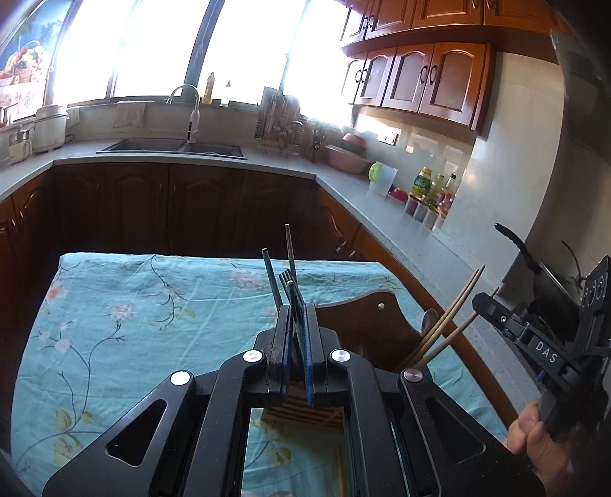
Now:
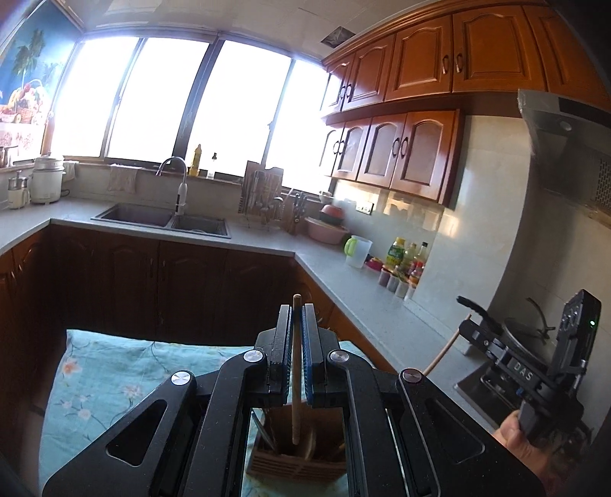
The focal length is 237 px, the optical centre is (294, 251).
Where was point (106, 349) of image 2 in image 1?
[98, 267]
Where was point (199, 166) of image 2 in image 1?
[212, 95]
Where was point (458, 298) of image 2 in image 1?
[496, 225]
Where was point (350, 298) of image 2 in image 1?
[377, 218]
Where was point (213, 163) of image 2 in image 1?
[227, 90]
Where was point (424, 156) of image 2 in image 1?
[454, 84]
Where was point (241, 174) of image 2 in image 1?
[257, 102]
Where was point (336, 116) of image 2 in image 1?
[358, 45]
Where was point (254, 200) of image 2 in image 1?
[271, 124]
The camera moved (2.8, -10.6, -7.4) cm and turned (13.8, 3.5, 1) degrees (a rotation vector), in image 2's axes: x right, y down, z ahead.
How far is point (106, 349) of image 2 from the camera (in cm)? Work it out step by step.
In image 1: (98, 267)
Lens distortion: too large to triangulate
Estimated depth ≈ 37.1 cm
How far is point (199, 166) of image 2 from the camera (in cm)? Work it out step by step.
In image 1: (212, 95)
Lens distortion: too large to triangulate
Estimated depth ≈ 150.9 cm
